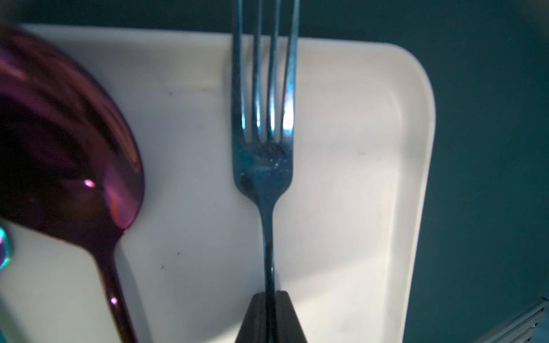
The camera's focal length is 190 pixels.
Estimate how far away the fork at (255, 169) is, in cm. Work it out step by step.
True size ≈ 2.4 cm
Edges: (233, 169), (292, 171)
Apparent size = sqrt((292 - 233)^2 + (171 - 169)^2) = 59 px
Distance from the camera = focal length * true size / apparent size = 190 * 2.4 / 59 = 7.7 cm
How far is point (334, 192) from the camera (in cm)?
10.0
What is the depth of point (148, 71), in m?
0.062
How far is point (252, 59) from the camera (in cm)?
6.9
